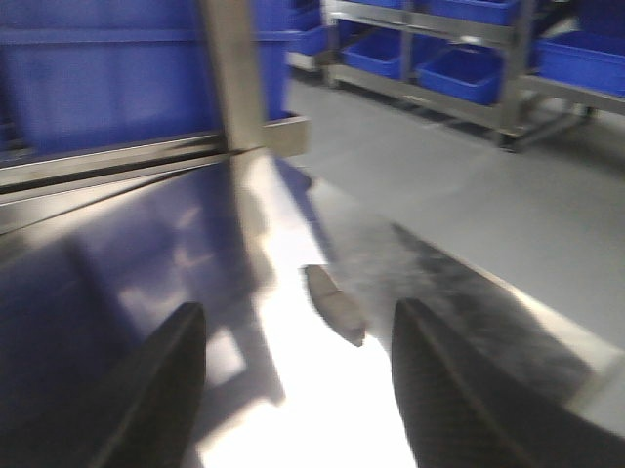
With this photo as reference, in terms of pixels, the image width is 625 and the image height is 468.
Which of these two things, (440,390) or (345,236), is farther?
(345,236)

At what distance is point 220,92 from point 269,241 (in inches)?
10.48

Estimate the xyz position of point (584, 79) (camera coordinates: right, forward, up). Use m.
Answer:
(1.205, 2.054, 0.570)

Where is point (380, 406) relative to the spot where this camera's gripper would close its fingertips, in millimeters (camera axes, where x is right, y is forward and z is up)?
(62, 253, -119)

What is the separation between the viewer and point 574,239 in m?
1.77

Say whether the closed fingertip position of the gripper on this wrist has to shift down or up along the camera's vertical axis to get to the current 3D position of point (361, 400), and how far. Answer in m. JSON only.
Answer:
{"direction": "down", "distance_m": 0.113}

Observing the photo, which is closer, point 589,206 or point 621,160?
point 589,206

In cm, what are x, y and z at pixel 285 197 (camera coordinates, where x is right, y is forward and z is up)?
(-2.1, 68.3, 2.3)

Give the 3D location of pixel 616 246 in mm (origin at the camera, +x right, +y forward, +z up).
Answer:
(1128, 1726, -117)

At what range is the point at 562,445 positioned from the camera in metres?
0.06

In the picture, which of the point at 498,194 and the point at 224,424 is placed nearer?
the point at 224,424

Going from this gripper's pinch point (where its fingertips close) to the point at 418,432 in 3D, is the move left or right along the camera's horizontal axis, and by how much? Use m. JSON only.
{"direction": "right", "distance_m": 0.024}

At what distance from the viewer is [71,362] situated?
433mm

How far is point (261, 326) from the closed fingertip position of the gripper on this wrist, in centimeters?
34.1

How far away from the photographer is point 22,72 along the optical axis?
628 mm

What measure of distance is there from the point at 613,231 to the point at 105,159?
72.37 inches

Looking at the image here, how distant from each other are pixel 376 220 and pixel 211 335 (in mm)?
271

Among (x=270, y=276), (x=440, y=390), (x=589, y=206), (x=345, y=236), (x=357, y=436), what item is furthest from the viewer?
(x=589, y=206)

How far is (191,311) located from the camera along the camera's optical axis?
0.11 metres

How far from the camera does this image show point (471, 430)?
0.07 metres

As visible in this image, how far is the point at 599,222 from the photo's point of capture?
1855 mm

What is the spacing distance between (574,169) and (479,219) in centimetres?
70.8

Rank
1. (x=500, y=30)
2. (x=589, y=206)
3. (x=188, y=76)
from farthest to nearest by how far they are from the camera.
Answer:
(x=500, y=30) → (x=589, y=206) → (x=188, y=76)

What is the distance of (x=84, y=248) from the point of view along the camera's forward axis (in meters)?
0.59

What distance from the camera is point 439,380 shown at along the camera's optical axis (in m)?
0.09

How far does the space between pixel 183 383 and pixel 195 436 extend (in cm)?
31.2

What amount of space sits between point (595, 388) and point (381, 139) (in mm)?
2285
